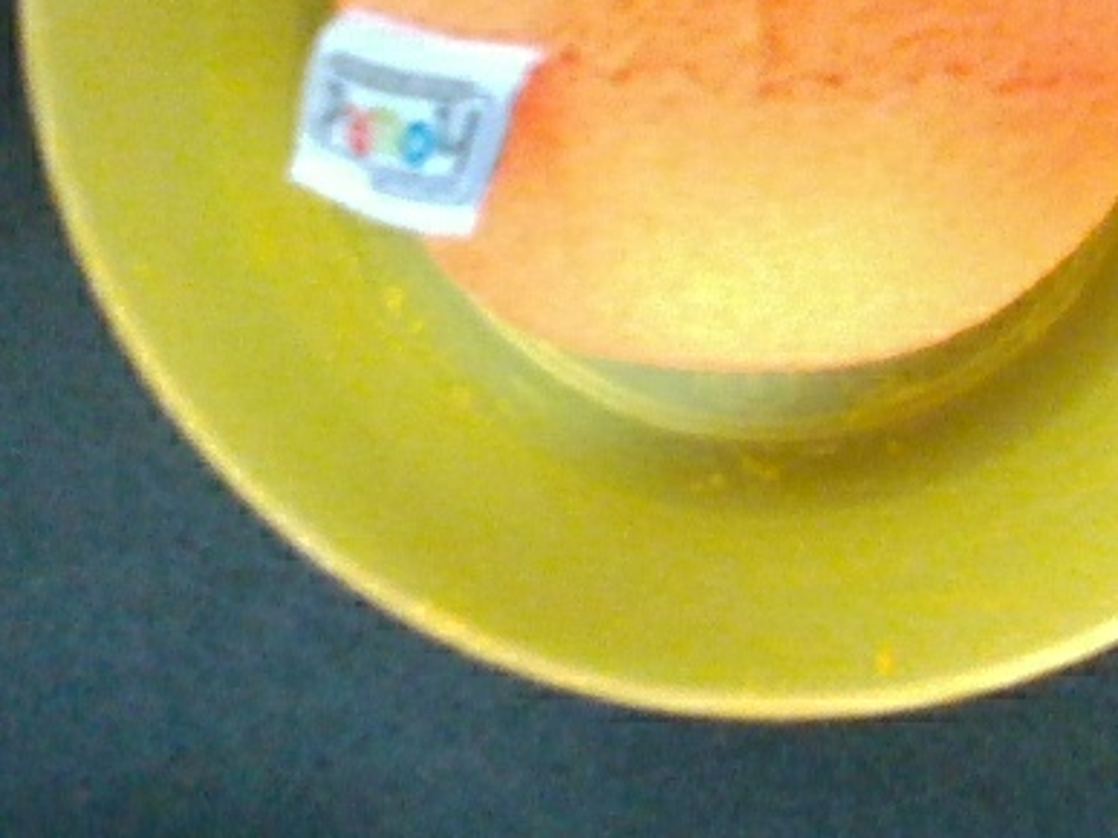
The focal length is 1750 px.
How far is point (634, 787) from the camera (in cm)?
18.5
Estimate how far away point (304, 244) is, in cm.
16.8
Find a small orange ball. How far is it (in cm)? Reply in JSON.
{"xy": [764, 13], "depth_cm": 12.3}
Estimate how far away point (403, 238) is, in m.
0.18
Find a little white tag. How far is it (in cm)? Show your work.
Pixel: (411, 119)
Edges: (388, 225), (429, 33)
Size in pixels = √((429 − 388)² + (225 − 33)²) = 196 px
Real size ≈ 1.5 cm
Depth = focal length × real size ÷ size in pixels = 1750 × 1.5 ÷ 196 = 13.4 cm
